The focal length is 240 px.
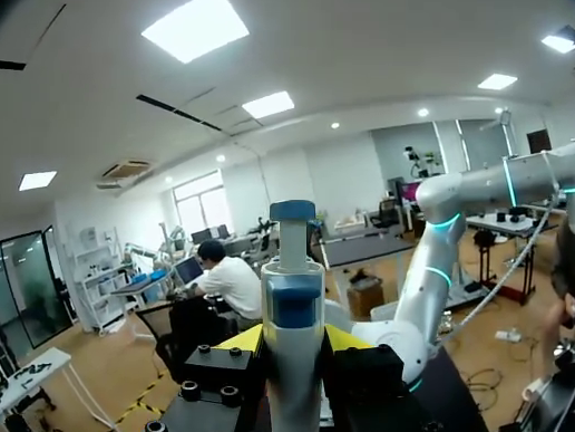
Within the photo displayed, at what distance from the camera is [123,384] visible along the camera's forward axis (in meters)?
1.51

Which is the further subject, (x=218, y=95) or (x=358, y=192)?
(x=358, y=192)

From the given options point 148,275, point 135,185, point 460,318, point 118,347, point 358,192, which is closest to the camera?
point 460,318

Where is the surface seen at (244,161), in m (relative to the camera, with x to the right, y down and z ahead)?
(-1.011, -1.303, 5.454)

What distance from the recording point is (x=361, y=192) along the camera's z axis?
5138mm

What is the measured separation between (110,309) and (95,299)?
1.230 feet

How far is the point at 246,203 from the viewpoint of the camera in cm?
553.8

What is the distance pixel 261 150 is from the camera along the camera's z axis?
496.0 cm

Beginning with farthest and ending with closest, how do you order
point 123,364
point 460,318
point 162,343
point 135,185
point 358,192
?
point 358,192 > point 135,185 > point 123,364 > point 460,318 > point 162,343

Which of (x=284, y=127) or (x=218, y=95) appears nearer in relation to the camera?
(x=218, y=95)

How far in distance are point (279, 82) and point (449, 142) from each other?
4.66 m

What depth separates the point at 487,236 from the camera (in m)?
2.92

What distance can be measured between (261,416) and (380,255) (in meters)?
1.49

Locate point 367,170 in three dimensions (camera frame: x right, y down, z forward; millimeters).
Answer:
(1793, -1060, 5098)

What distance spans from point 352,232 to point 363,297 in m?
0.91

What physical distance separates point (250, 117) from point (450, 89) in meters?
3.32

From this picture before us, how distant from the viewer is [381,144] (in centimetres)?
502.2

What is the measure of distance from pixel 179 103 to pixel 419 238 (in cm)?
464.9

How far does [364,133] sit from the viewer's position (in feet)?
16.49

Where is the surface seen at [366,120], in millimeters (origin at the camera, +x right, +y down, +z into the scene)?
(1487, -1872, 4124)

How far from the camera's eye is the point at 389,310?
5.455 ft

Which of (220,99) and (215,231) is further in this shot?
(215,231)

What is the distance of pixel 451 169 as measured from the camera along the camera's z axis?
4.69 meters
